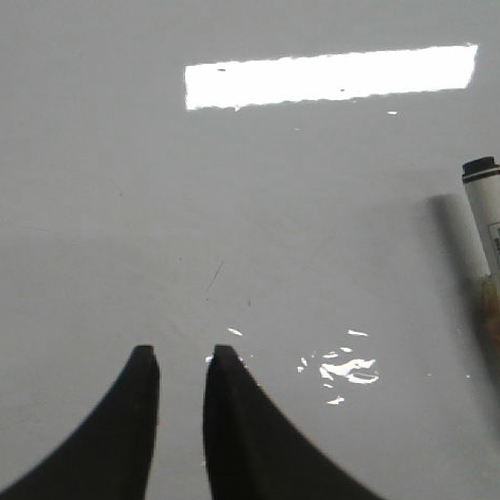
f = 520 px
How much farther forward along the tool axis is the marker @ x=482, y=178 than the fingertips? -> Around 13.0 centimeters
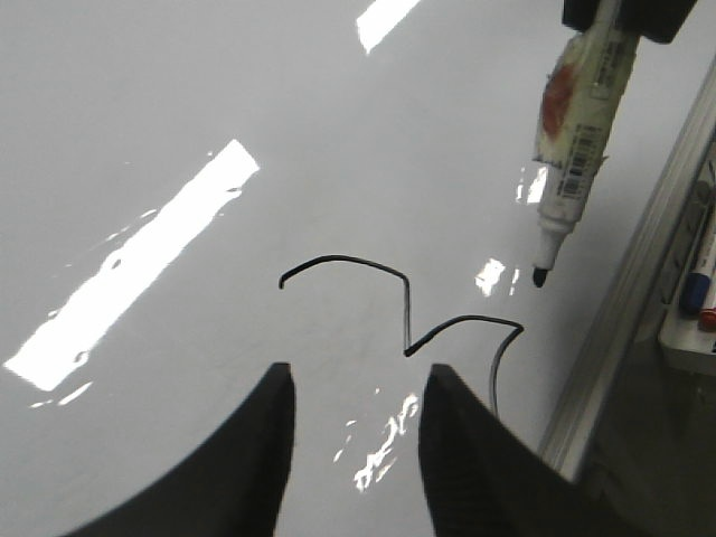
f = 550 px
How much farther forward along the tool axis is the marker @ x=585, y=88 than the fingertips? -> Around 8.4 centimeters
